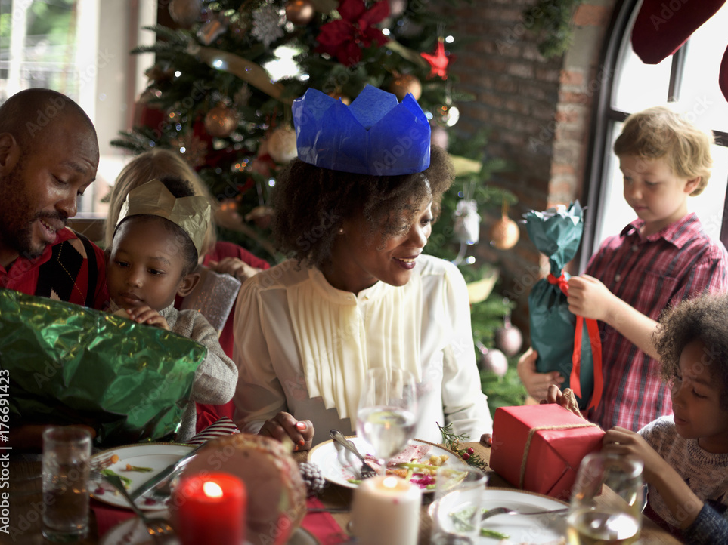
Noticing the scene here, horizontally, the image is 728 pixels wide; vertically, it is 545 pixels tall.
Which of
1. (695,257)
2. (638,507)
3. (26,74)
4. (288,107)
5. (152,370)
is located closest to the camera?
(638,507)

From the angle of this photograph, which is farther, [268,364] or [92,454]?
[268,364]

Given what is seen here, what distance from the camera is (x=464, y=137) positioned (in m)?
4.51

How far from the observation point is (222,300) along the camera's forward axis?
6.95 feet

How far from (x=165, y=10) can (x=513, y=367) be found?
276 centimetres

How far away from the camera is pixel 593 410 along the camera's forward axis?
2.21 meters

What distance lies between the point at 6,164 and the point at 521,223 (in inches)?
112

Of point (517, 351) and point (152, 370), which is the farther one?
point (517, 351)

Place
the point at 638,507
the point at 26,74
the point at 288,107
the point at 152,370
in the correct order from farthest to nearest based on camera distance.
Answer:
1. the point at 26,74
2. the point at 288,107
3. the point at 152,370
4. the point at 638,507

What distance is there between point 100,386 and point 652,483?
3.30 feet

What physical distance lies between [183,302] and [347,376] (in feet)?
2.14

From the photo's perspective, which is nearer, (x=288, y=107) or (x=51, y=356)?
(x=51, y=356)

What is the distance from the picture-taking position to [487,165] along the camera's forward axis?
3314 mm

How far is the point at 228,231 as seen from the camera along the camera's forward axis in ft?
10.9

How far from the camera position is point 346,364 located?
178 centimetres

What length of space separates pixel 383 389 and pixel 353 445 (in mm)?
259

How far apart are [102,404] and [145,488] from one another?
15 centimetres

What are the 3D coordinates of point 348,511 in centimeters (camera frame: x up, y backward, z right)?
(-39, -114, -3)

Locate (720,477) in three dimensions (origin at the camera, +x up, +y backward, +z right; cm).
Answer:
(-43, -148, 75)

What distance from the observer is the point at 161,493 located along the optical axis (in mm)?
1119

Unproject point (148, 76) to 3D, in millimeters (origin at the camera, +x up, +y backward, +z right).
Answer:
(922, -3326, -1013)

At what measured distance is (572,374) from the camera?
211cm

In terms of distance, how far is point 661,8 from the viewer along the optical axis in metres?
2.24
